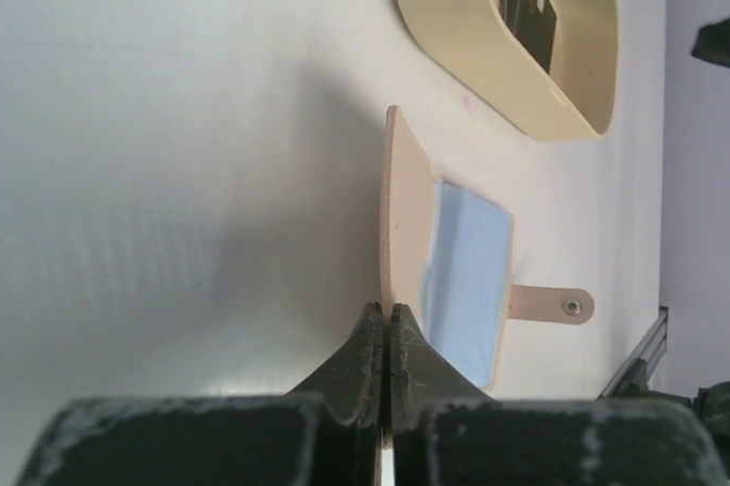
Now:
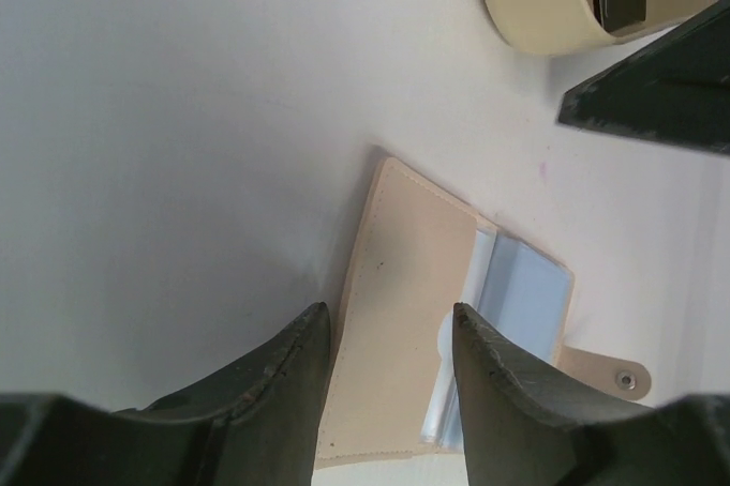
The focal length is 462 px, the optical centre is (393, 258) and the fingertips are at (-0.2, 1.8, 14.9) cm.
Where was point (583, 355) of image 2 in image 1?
[531, 290]
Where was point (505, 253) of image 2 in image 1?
[450, 200]
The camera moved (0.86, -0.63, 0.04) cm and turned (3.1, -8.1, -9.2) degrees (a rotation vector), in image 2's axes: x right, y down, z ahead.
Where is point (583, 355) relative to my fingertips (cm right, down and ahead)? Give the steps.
In image 1: (531, 290)
Lens distortion: small, but there's too little parallax to triangulate reliably
Depth ~ 25.9 cm
Right of the camera = (x - centre x) * depth / focal length = (583 - 393) * 25.9 / 462 = 10.7 cm
Down from the camera = (y - centre y) * depth / focal length = (355 - 258) * 25.9 / 462 = 5.4 cm
From the fingertips = (right, down, depth) - fingertips = (10.7, 5.4, 25.9) - (-0.2, 1.8, 14.9) = (10.9, 3.6, 11.0) cm
Would closing now pinch that exact spot? no
